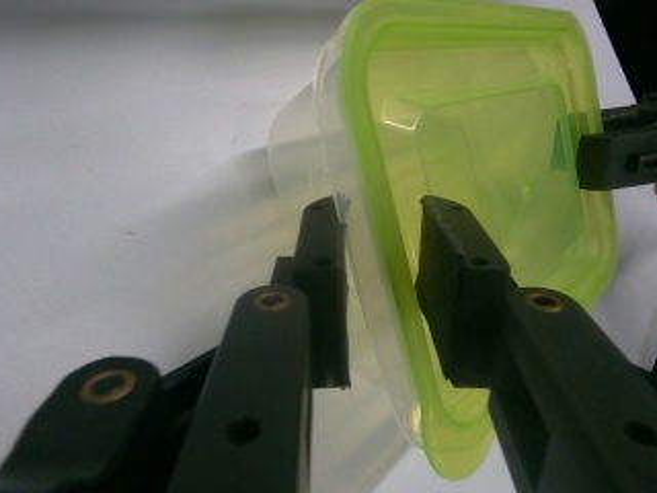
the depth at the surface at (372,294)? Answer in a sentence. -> The range from the camera to the surface at (372,294) is 105 millimetres.
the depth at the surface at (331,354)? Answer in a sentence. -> The range from the camera to the surface at (331,354) is 83 millimetres.
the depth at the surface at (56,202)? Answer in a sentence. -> The range from the camera to the surface at (56,202) is 109 millimetres.
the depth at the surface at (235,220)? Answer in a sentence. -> The range from the camera to the surface at (235,220) is 136 millimetres.
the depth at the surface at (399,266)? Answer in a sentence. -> The range from the camera to the surface at (399,266) is 101 millimetres.
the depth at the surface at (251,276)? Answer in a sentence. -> The range from the camera to the surface at (251,276) is 135 millimetres.
